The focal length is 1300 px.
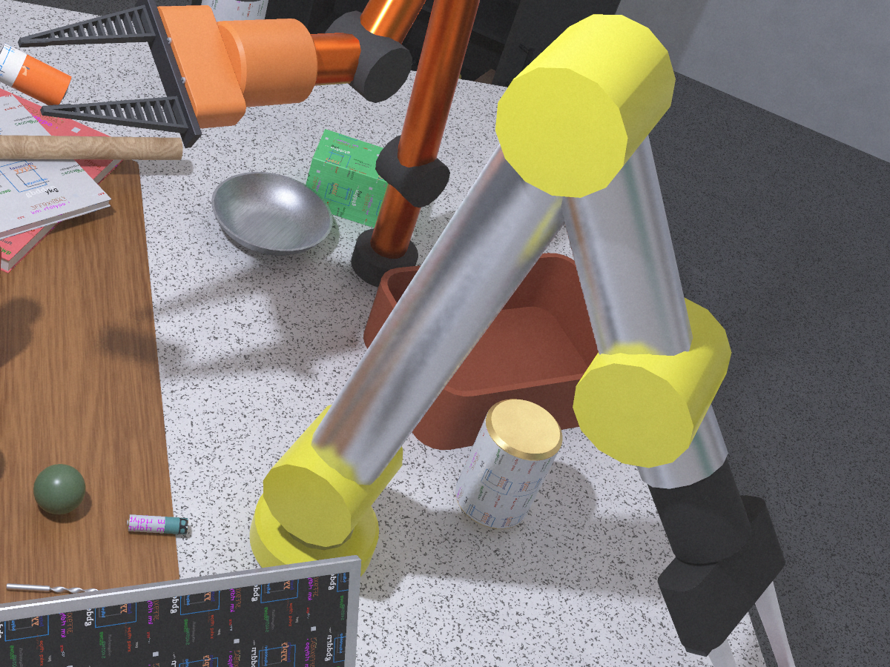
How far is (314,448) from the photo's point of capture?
1.063 meters

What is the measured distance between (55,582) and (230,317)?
14.55 inches

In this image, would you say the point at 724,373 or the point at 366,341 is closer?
the point at 724,373

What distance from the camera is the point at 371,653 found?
3.617 feet

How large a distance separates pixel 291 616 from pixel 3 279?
0.558 metres

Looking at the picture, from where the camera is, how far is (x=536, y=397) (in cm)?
129.5

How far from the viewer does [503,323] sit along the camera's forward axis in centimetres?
145.5

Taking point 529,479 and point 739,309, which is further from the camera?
point 739,309

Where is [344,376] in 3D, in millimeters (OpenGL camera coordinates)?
(-103, -44, -1330)

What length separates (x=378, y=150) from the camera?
1513 millimetres

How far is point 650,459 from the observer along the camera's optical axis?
0.887 metres

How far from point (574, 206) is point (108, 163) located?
777mm

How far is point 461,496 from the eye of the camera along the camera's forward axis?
123.6 cm

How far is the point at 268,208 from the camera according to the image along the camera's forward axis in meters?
1.484

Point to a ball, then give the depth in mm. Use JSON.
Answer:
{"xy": [59, 489], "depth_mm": 1087}

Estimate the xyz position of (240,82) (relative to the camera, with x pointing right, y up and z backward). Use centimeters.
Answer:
(-15.7, 19.3, -100.2)

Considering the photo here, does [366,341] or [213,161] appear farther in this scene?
[213,161]

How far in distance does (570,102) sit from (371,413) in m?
0.331
